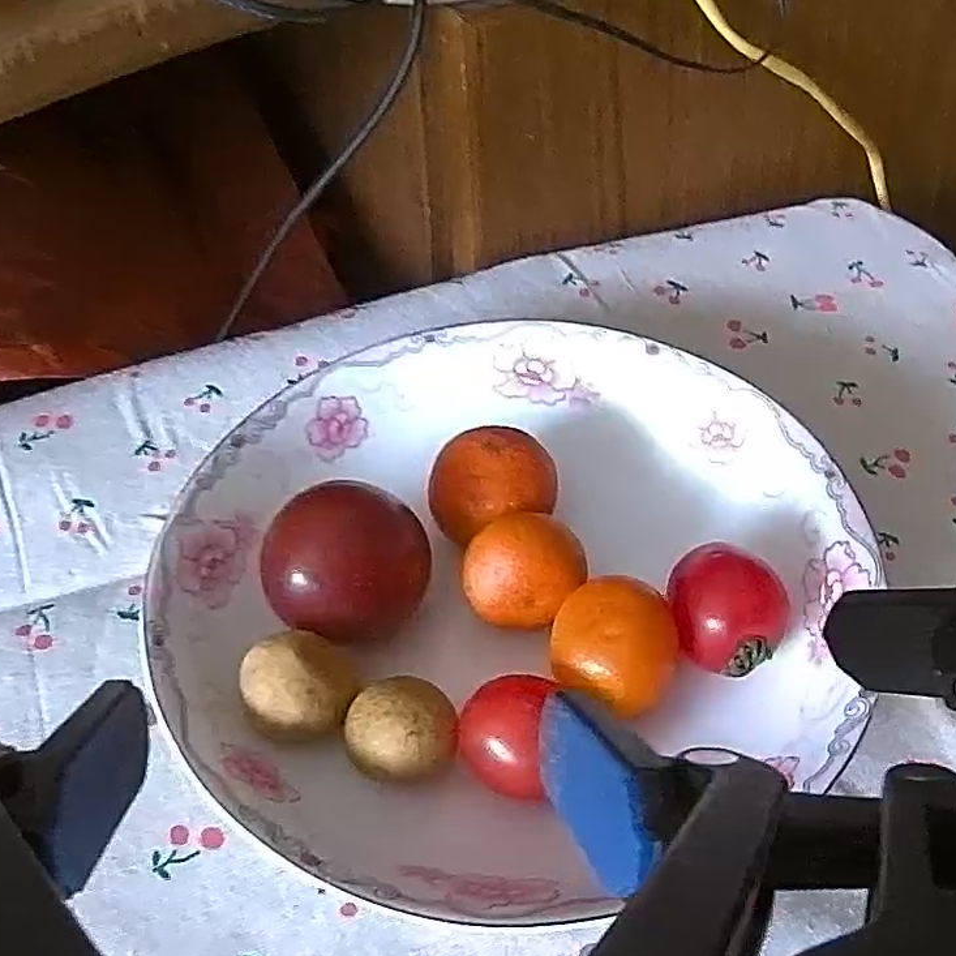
Width of the brown round fruit @ (x=346, y=552) greater than 0.9 inches? Return a boolean.
true
distance from camera to the white floral plate? In inches, please. Round it. Answer in a sentence.
The camera is 11 inches from the white floral plate.
